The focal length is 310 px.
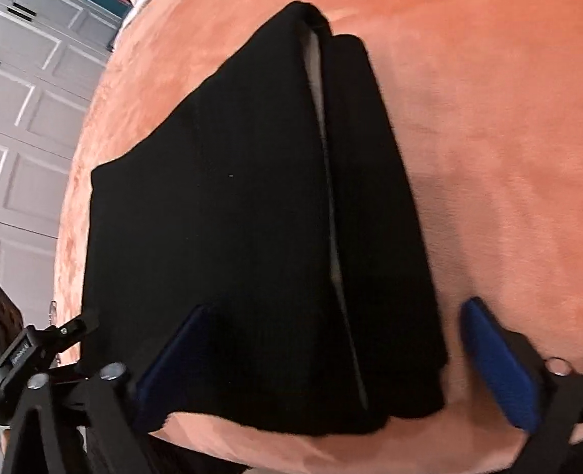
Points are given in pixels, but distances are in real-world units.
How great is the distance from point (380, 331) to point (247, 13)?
0.276m

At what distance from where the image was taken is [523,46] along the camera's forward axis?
0.277ft

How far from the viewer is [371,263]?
0.347 ft

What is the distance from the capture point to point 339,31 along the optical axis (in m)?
0.152

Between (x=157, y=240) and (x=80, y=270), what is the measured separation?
0.269m

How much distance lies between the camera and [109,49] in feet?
4.769

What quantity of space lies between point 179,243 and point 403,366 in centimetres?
12.7

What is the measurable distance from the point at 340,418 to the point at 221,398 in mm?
51

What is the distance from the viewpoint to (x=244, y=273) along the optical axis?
11.8 centimetres

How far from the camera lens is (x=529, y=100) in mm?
82

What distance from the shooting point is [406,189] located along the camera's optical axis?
4.30 inches

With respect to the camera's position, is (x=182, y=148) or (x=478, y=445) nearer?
(x=478, y=445)

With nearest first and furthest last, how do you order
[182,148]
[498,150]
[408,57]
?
[498,150]
[408,57]
[182,148]

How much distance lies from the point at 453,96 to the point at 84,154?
0.655 meters

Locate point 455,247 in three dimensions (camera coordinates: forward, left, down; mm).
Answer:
(95, -55, 4)

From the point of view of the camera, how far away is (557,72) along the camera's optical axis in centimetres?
7.5

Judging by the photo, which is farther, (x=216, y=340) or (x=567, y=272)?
(x=216, y=340)

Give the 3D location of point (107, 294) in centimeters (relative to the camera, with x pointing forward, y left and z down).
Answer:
(22.0, 15.0, 4.8)

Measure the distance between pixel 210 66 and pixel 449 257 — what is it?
0.804ft

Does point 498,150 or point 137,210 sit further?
point 137,210

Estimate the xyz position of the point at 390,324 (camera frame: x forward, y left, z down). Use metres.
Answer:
(0.096, -0.032, 0.029)

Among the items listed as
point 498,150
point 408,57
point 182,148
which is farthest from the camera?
point 182,148

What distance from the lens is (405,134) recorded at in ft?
0.376
